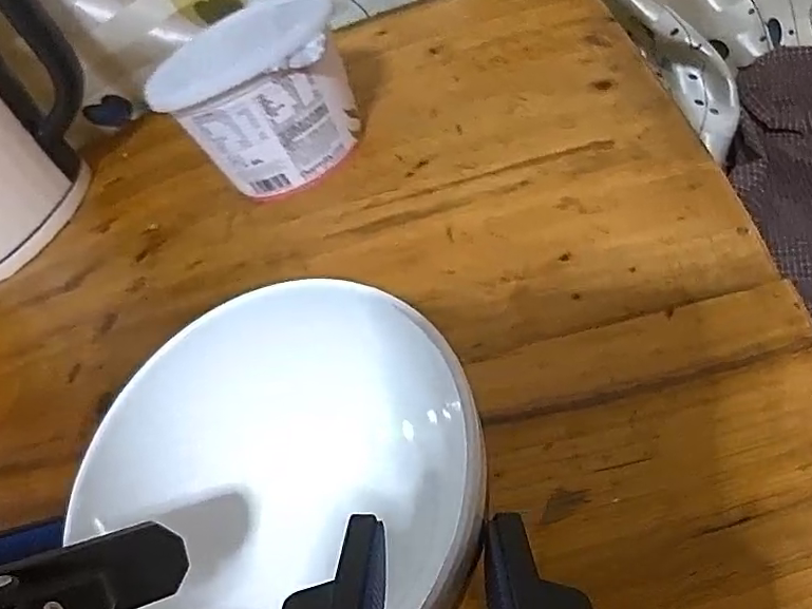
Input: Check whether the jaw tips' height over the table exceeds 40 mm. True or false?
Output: true
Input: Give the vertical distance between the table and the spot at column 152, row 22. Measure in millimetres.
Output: 81 mm
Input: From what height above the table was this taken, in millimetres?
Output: 197 mm
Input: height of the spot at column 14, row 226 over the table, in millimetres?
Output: 32 mm
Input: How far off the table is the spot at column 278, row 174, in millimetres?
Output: 18 mm
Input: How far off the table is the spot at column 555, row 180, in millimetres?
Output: 0 mm
